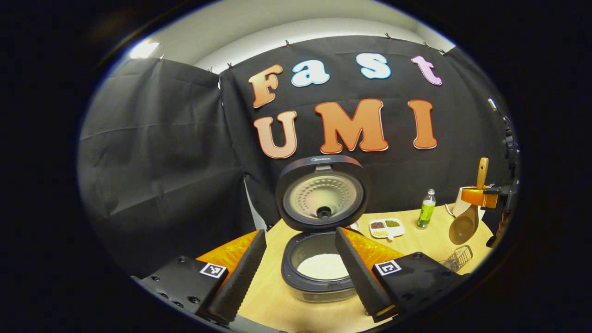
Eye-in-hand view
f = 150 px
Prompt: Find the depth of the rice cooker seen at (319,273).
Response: 32 cm

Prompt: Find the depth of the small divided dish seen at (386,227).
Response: 53 cm

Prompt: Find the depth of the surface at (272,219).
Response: 124 cm

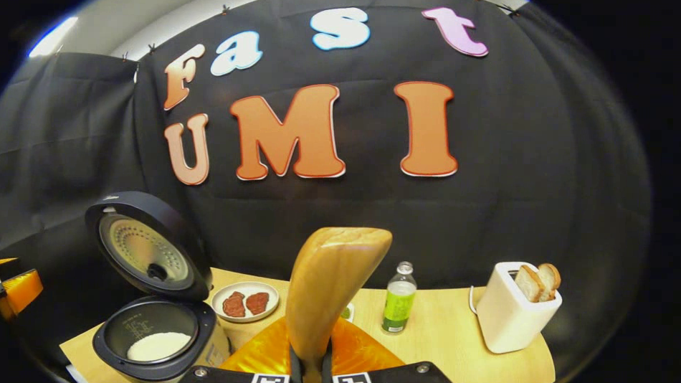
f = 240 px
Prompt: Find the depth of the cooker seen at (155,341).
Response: 24 cm

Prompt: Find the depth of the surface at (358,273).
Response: 8 cm

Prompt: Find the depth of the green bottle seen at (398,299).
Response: 39 cm

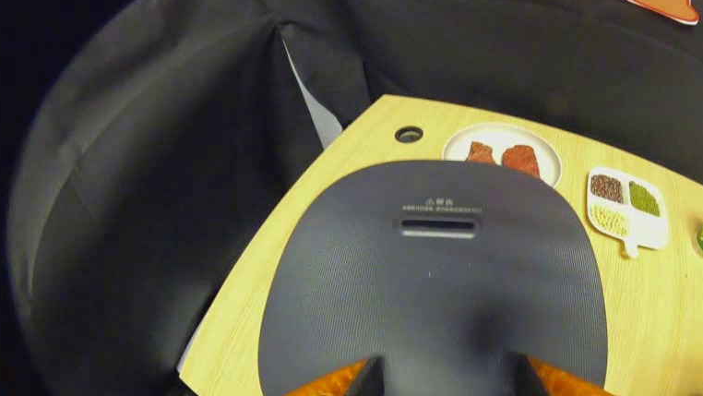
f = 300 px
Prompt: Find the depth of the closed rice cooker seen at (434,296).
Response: 16 cm

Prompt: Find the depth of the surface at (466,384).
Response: 12 cm

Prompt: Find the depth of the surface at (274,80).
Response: 91 cm

